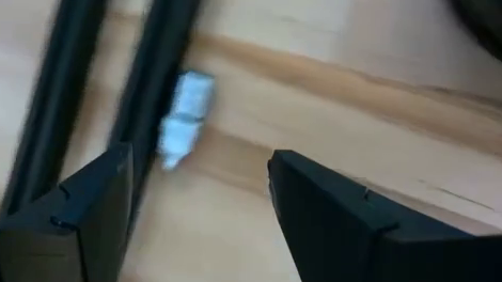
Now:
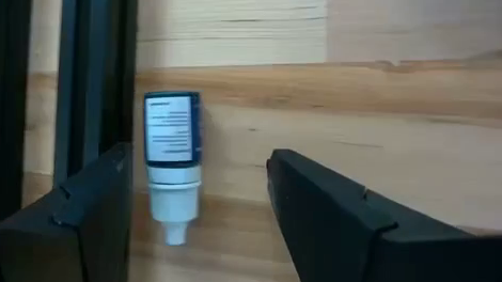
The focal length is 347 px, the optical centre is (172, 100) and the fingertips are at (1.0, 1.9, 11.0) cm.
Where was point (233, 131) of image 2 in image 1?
[249, 93]
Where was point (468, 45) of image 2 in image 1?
[423, 78]
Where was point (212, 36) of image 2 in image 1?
[257, 21]
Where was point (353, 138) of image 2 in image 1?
[329, 117]
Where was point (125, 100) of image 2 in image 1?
[184, 50]
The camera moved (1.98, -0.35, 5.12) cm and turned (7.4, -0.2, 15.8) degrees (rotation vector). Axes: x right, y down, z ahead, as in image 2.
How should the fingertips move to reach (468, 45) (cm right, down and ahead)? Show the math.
Same point in image 1: (423, 78)
Lens distortion: small
Corrected for the turn = (423, 78) rotated by (-7.4, 0.2, -15.8) degrees = (412, 55)
Parallax in x = 412 - 468 = -56 px
Pixels from centre = 412 - 172 = 240 px
Depth = (focal length × move right - pixels from centre × move ahead) / parallax = (347 × 1.98 - 240 × 5.12) / (-56) = (687.06 - 1228.8) / (-56) = -541.74 / (-56) = 9.7 cm
Right of the camera = (x - centre x) × depth / focal length = (468 - 172) × 9.7 / 347 = 8.3 cm
Down from the camera = (y - centre y) × depth / focal length = (45 - 100) × 9.7 / 347 = -1.5 cm
From the fingertips = (right, down, depth) - fingertips = (8.3, -1.5, 9.7) - (1.0, 1.9, 11.0) = (7.3, -3.4, -1.3) cm
Would the fingertips close on that exact spot? no
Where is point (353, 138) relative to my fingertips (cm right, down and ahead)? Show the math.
Same point in image 1: (329, 117)
Lens distortion: small
Corrected for the turn = (329, 117) rotated by (-7.4, 0.2, -15.8) degrees = (336, 118)
Parallax in y = 118 - 138 = -20 px
Pixels from centre = 118 - 100 = 18 px
Depth = (focal length × move down - pixels from centre × move ahead) / parallax = (347 × (-0.35) - 18 × 5.12) / (-20) = (-121.45 - 92.16) / (-20) = -213.61 / (-20) = 10.7 cm
Right of the camera = (x - centre x) × depth / focal length = (353 - 172) × 10.7 / 347 = 5.6 cm
Down from the camera = (y - centre y) × depth / focal length = (138 - 100) × 10.7 / 347 = 1.2 cm
From the fingertips = (right, down, depth) - fingertips = (5.6, 1.2, 10.7) - (1.0, 1.9, 11.0) = (4.6, -0.7, -0.3) cm
Would the fingertips close on that exact spot? maybe
